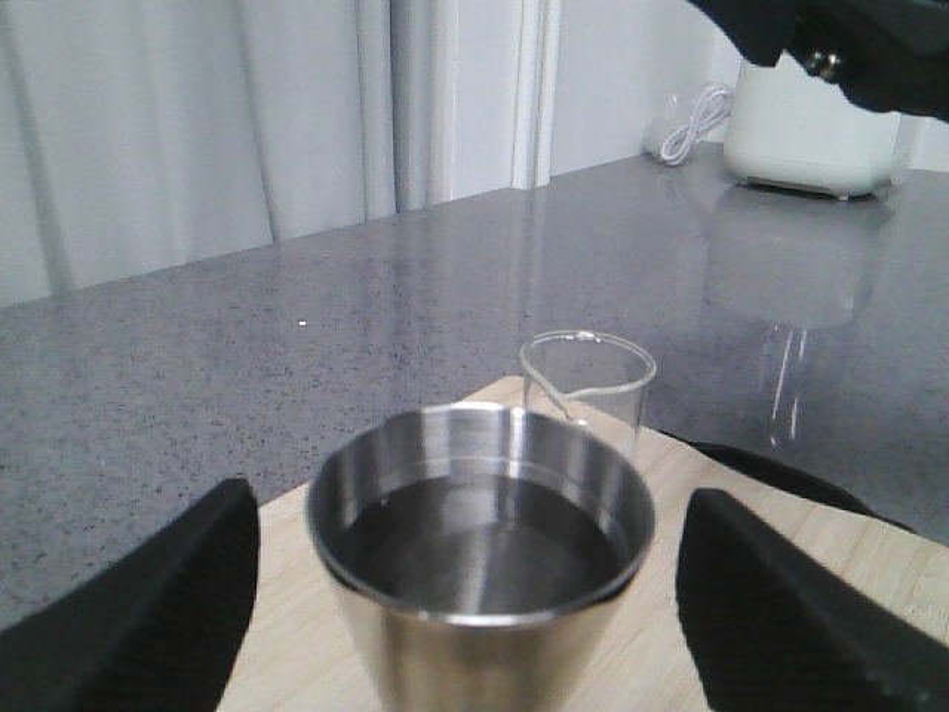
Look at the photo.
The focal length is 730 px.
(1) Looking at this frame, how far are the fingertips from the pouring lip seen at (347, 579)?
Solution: 3.3 cm.
